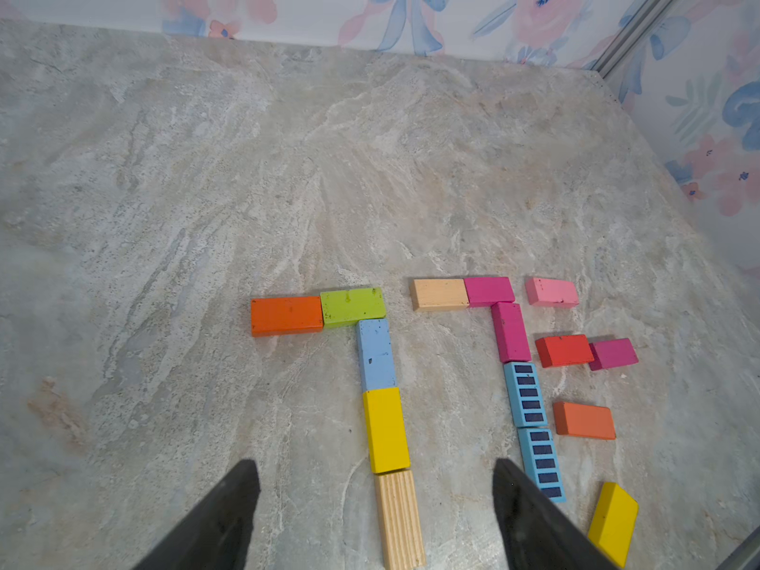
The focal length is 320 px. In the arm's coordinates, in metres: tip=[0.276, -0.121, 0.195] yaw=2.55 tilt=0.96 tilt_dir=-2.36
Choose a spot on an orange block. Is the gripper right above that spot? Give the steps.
Orange block: pixel (284, 315)
Where the gripper would land: (316, 464)
Error right in the picture ≈ -0.039 m
Error up in the picture ≈ 0.110 m
Picture right, in the arm's axes = (cos(yaw), sin(yaw)) = (cos(2.55), sin(2.55)) = (-0.830, 0.558)
Picture up, in the arm's axes = (-sin(yaw), cos(yaw)) = (-0.558, -0.830)
Move = error right * picture right + error up * picture up = -0.039 * (-0.830, 0.558) + 0.110 * (-0.558, -0.830) = (-0.029, -0.113) m
Target = tip + move = (0.276, -0.121) + (-0.029, -0.113) = (0.247, -0.234) m
Length of the move = sqrt((-0.029)^2 + (-0.113)^2) = 0.117 m
Lined up (within 0.02 m)? 0.117 >= 0.02, so no
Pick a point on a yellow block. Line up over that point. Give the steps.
Yellow block: pixel (616, 509)
Where the gripper would land: (316, 464)
Error right in the picture ≈ 0.278 m
Error up in the picture ≈ -0.036 m
Picture right, in the arm's axes = (cos(yaw), sin(yaw)) = (cos(2.55), sin(2.55)) = (-0.830, 0.558)
Picture up, in the arm's axes = (-sin(yaw), cos(yaw)) = (-0.558, -0.830)
Move = error right * picture right + error up * picture up = 0.278 * (-0.830, 0.558) + (-0.036) * (-0.558, -0.830) = (-0.211, 0.185) m
Target = tip + move = (0.276, -0.121) + (-0.211, 0.185) = (0.065, 0.064) m
Length of the move = sqrt((-0.211)^2 + 0.185^2) = 0.281 m
Lined up before the move (within 0.02 m)? 0.281 >= 0.02, so no
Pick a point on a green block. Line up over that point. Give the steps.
Green block: pixel (350, 305)
Where the gripper would land: (316, 464)
Error right in the picture ≈ 0.020 m
Error up in the picture ≈ 0.125 m
Picture right, in the arm's axes = (cos(yaw), sin(yaw)) = (cos(2.55), sin(2.55)) = (-0.830, 0.558)
Picture up, in the arm's axes = (-sin(yaw), cos(yaw)) = (-0.558, -0.830)
Move = error right * picture right + error up * picture up = 0.020 * (-0.830, 0.558) + 0.125 * (-0.558, -0.830) = (-0.086, -0.093) m
Target = tip + move = (0.276, -0.121) + (-0.086, -0.093) = (0.190, -0.214) m
Length of the move = sqrt((-0.086)^2 + (-0.093)^2) = 0.127 m
Lined up before the move (within 0.02 m)? 0.127 >= 0.02, so no
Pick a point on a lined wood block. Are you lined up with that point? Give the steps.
Lined wood block: pixel (394, 485)
Where the gripper would land: (316, 464)
Error right in the picture ≈ 0.061 m
Error up in the picture ≈ -0.014 m
Picture right, in the arm's axes = (cos(yaw), sin(yaw)) = (cos(2.55), sin(2.55)) = (-0.830, 0.558)
Picture up, in the arm's axes = (-sin(yaw), cos(yaw)) = (-0.558, -0.830)
Move = error right * picture right + error up * picture up = 0.061 * (-0.830, 0.558) + (-0.014) * (-0.558, -0.830) = (-0.043, 0.046) m
Target = tip + move = (0.276, -0.121) + (-0.043, 0.046) = (0.233, -0.075) m
Length of the move = sqrt((-0.043)^2 + 0.046^2) = 0.063 m
Lined up (within 0.02 m)? 0.063 >= 0.02, so no
